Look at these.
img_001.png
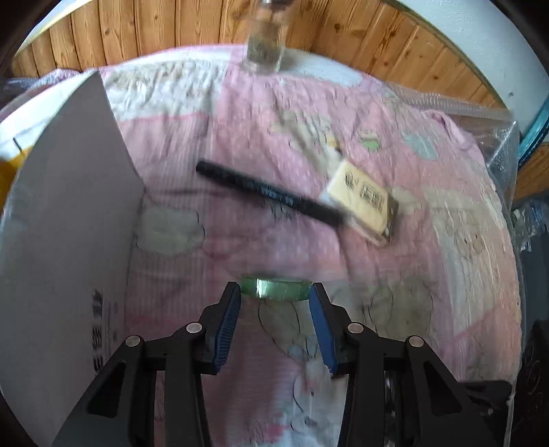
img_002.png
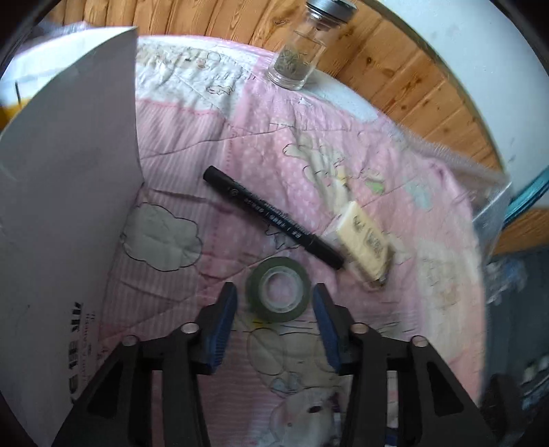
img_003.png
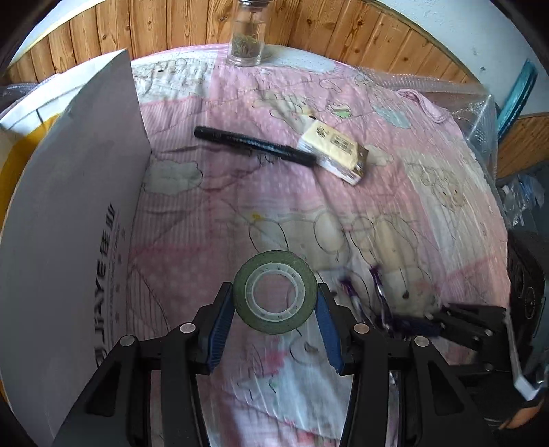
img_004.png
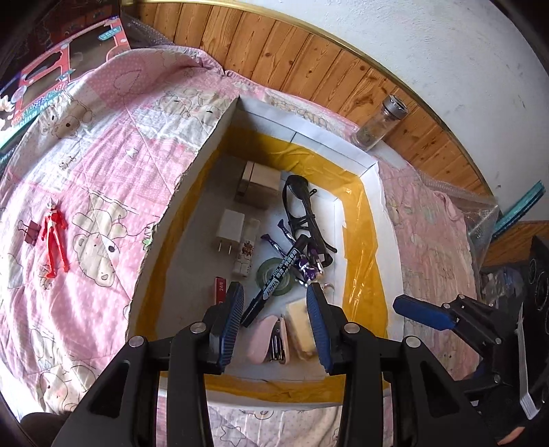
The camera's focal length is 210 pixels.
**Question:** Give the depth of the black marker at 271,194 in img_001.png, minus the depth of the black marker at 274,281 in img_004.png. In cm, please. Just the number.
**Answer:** -7.5

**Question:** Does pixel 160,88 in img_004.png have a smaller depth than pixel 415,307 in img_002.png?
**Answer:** no

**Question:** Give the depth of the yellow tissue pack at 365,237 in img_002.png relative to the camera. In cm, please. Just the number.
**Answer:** 17.6

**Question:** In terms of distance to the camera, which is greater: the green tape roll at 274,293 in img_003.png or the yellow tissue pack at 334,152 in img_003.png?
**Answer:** yellow tissue pack

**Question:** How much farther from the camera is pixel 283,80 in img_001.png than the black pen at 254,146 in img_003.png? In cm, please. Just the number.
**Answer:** 7.6

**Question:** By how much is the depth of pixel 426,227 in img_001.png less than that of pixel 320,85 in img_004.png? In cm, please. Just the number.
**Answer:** 26.4

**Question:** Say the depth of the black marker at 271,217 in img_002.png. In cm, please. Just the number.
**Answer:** 16.4

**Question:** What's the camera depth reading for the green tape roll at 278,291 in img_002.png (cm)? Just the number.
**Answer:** 15.3

